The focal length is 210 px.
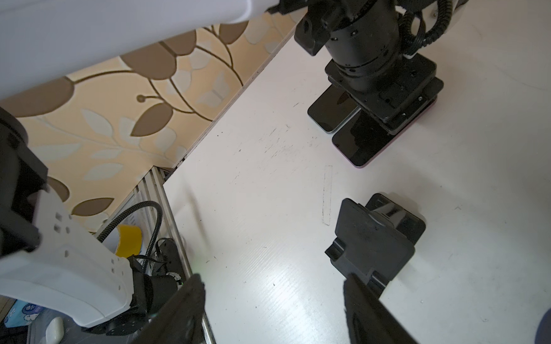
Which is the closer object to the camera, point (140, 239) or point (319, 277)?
point (319, 277)

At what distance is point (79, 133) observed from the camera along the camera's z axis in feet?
1.406

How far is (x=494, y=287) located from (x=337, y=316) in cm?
17.0

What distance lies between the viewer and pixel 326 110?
0.373 metres

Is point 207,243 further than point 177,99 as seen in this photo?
No

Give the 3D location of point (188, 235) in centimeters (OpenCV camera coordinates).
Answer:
(-18.4, 12.4, 44.5)

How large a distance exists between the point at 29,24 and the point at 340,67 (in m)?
0.218

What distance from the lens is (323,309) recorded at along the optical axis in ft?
0.964

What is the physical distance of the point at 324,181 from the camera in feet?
1.128

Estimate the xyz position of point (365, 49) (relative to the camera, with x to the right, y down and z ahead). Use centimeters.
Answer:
(7.9, -10.0, 18.3)

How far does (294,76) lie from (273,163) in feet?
0.594

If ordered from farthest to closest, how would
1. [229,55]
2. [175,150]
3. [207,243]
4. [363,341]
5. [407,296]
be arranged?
1. [175,150]
2. [229,55]
3. [207,243]
4. [407,296]
5. [363,341]

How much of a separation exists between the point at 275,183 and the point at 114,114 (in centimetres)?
37.6

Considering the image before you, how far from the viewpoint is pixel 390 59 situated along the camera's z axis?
0.201 m

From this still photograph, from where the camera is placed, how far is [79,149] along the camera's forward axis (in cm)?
44.8

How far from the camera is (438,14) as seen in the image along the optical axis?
0.586 feet

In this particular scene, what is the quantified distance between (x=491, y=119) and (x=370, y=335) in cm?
32.5

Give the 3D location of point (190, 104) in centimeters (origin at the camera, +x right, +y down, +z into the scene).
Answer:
(-21.3, -15.9, 52.0)

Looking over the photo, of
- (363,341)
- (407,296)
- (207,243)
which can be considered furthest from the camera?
(207,243)

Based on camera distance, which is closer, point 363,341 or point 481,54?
point 363,341

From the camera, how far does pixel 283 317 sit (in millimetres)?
313

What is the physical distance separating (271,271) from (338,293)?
4.08 inches

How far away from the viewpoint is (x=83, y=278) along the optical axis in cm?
23.2
